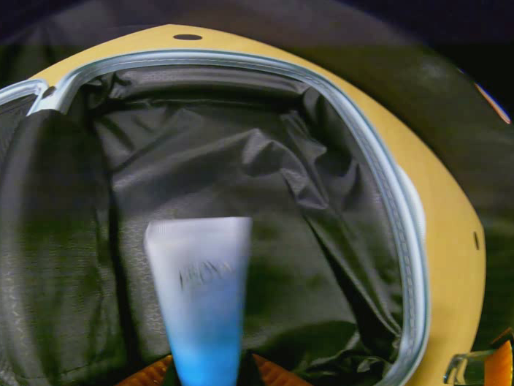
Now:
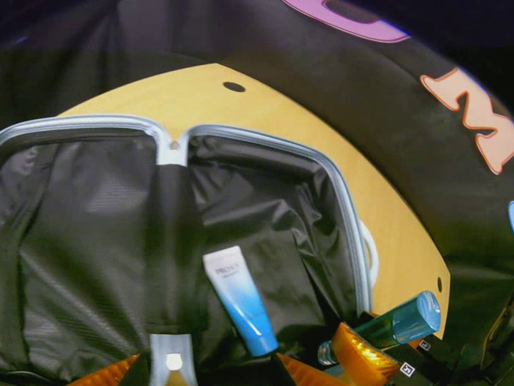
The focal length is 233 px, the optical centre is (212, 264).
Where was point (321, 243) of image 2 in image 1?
[333, 189]
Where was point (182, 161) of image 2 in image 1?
[54, 105]
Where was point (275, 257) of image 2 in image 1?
[258, 217]
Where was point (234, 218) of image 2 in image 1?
[175, 165]
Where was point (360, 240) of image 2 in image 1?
[395, 177]
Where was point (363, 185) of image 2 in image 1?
[371, 118]
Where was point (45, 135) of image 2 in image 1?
out of view
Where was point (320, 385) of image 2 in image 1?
on the gripper
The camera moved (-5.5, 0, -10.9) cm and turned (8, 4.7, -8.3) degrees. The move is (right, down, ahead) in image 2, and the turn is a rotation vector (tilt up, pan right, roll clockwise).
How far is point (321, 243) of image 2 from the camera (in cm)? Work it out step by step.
In image 1: (333, 189)
Lens distortion: too large to triangulate
Depth by eye: about 29.5 cm
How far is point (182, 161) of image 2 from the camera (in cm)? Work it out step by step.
In image 1: (54, 105)
Lens distortion: too large to triangulate
Depth by eye: about 19.5 cm
